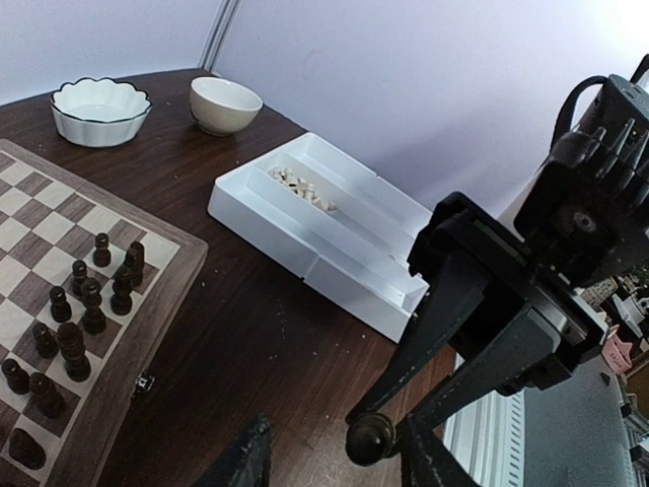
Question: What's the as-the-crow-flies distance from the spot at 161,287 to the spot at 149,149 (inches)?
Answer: They're about 9.6 in apart.

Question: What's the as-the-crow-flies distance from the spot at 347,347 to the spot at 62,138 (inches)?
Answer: They're about 16.8 in apart.

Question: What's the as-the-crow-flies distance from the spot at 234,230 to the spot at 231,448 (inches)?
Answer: They're about 12.1 in apart.

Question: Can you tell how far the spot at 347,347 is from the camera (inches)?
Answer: Its depth is about 12.8 in.

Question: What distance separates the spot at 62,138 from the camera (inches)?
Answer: Close to 12.6 in.

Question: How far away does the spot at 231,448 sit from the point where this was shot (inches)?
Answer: About 2.8 in from the camera.

